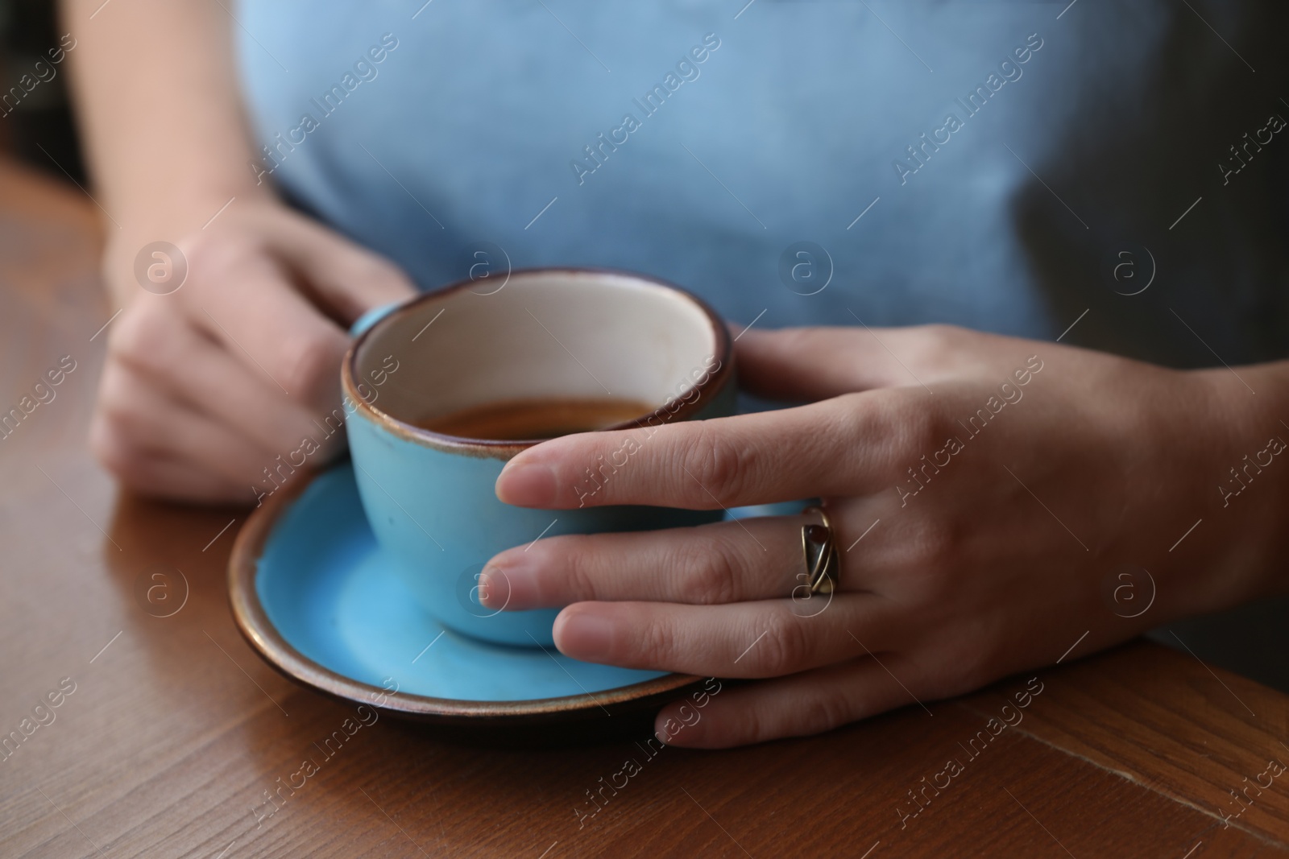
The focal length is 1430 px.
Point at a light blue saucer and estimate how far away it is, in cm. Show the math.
Pixel: (396, 640)
Endpoints: (234, 551), (644, 721)
Span in pixels = √((644 − 234)² + (721 − 551)²) = 444 px
True span ≈ 10.2 cm
Depth = focal length × true span / span in pixels = 1430 × 10.2 / 444 = 32.9 cm
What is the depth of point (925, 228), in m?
0.411
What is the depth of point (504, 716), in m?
0.289
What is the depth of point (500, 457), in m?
0.296
